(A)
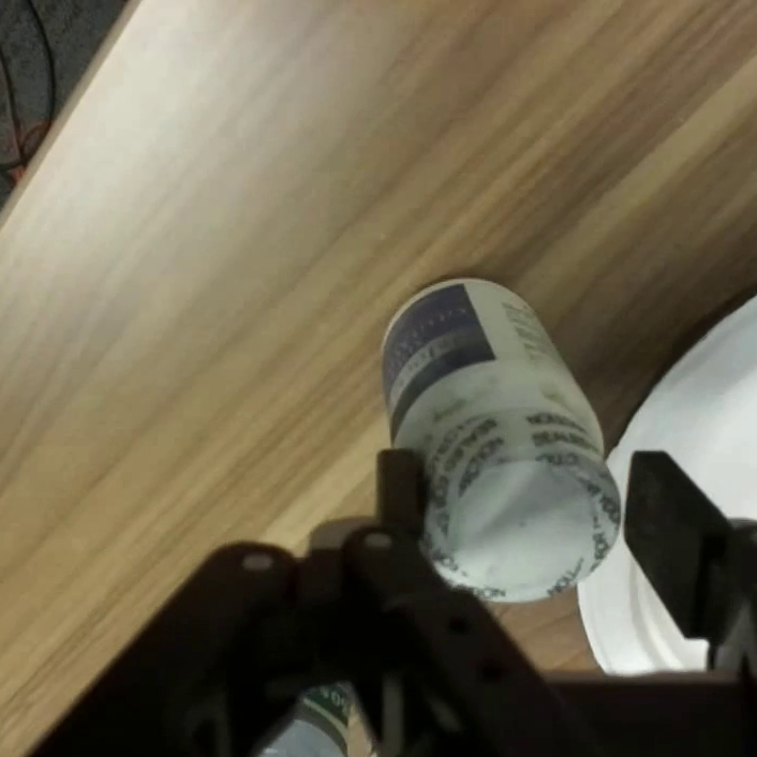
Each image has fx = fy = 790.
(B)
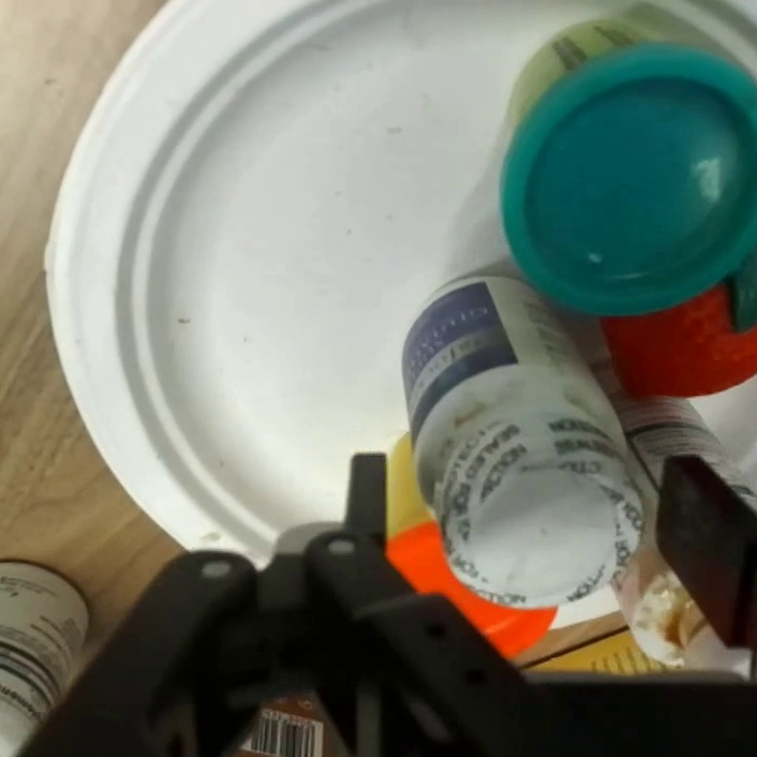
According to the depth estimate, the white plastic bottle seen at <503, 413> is 15.4cm from the camera.
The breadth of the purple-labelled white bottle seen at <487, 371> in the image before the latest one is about 3.6cm.
